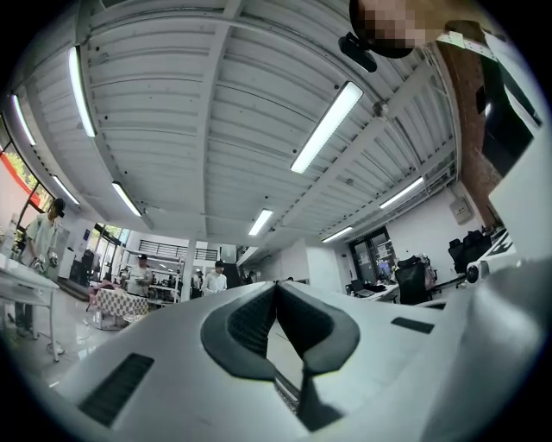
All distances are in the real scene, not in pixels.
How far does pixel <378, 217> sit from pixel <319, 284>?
A string stretched from pixel <319, 284> to pixel <378, 217> would measure 9.8 ft.
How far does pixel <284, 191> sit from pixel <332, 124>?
A string stretched from pixel <332, 124> to pixel <284, 191> would measure 5.2 ft.
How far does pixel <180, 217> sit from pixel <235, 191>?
A string stretched from pixel <235, 191> to pixel <180, 217> would measure 6.6 ft.
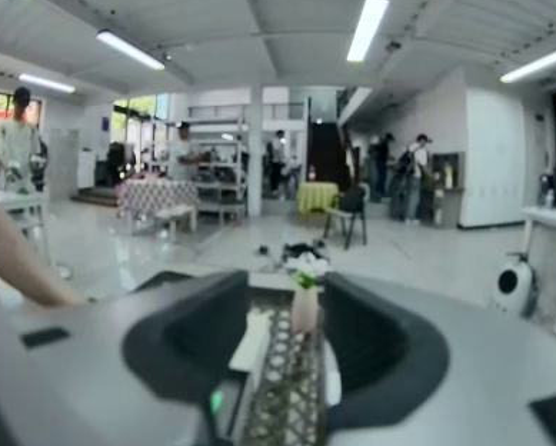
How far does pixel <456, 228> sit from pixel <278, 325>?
A string stretched from pixel <278, 325> to pixel <456, 228> would measure 12.7 ft.
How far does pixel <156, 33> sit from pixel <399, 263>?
A string stretched from pixel <399, 263> to pixel <156, 33> would measure 14.1 ft.
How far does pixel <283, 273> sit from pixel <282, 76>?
A string stretched from pixel <282, 76> to pixel <283, 273> would measure 11.8 ft.
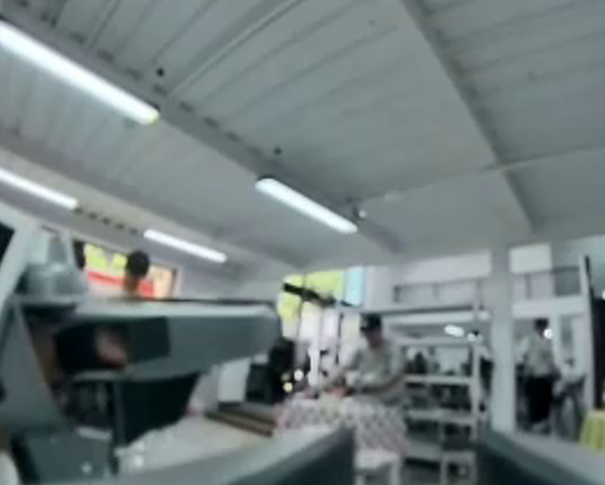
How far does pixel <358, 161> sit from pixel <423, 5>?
A string stretched from pixel <423, 5> to pixel <358, 161> would measure 5.4 ft.
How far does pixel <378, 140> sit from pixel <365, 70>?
A string stretched from pixel <365, 70> to pixel <378, 140> would measure 2.4 ft.
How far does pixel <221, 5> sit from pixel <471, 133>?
A string stretched from pixel <471, 133> to pixel <221, 5> would measure 5.7 ft.
